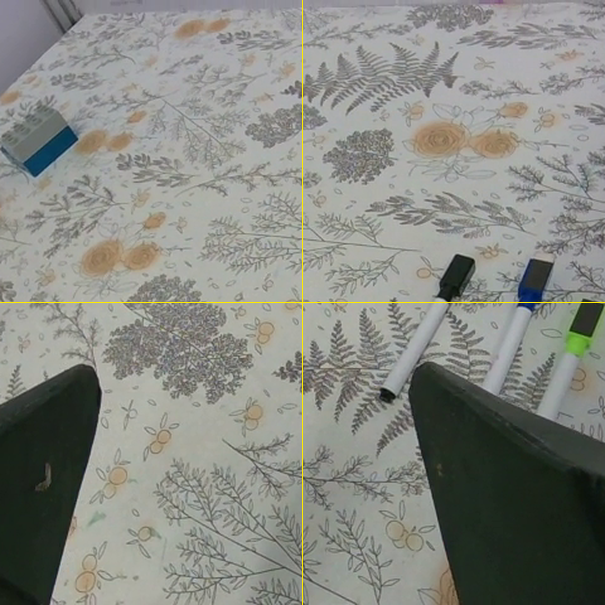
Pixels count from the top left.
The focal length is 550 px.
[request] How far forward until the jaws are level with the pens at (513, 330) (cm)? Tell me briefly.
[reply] 10.3 cm along the approach axis.
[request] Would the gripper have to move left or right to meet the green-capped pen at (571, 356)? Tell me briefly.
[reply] Right, as far as I can tell.
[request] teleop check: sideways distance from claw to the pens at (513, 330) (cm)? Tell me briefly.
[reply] Something like 14.4 cm to the right.
